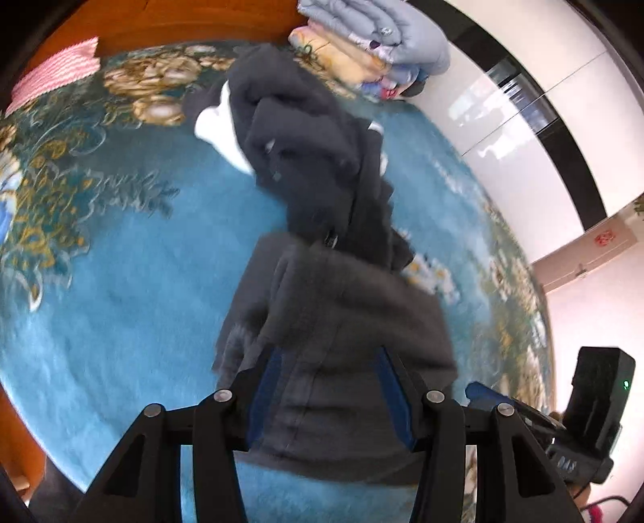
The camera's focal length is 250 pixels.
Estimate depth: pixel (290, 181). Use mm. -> About 232 millimetres from the camera.
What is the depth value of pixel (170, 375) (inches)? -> I'd say 6.2 inches.
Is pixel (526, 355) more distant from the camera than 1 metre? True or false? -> false
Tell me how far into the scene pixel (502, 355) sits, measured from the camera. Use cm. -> I'd estimate 47.4 centimetres.
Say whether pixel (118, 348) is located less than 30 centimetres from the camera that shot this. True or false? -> true
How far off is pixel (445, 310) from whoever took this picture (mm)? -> Around 401 millimetres.
